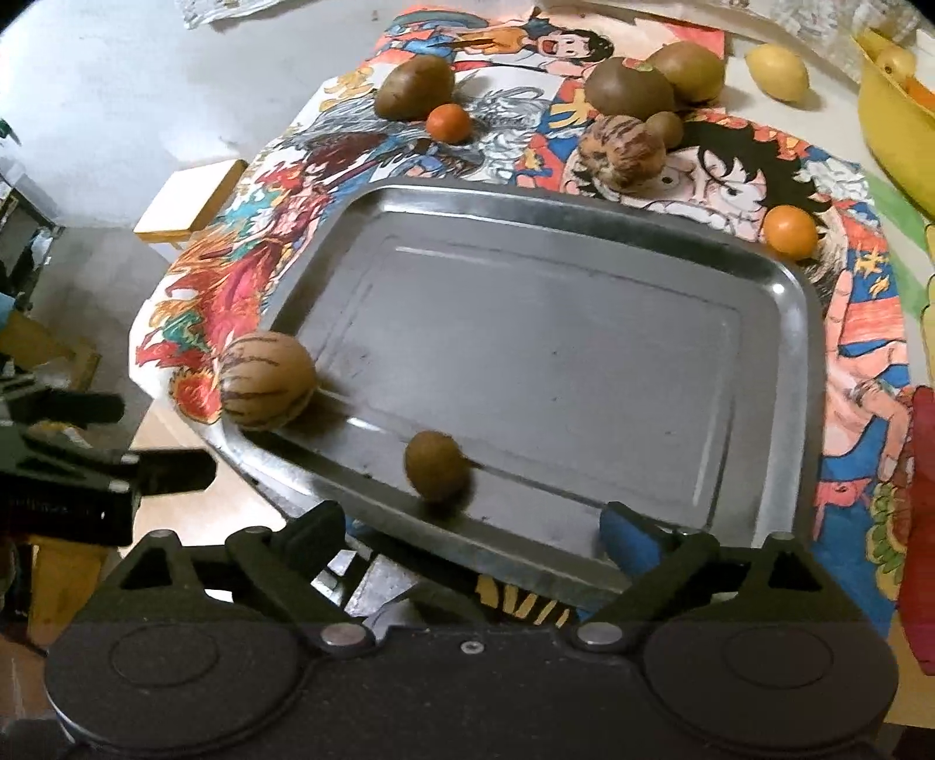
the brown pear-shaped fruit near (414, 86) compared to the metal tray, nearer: the metal tray
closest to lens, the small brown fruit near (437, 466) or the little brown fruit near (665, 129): the small brown fruit
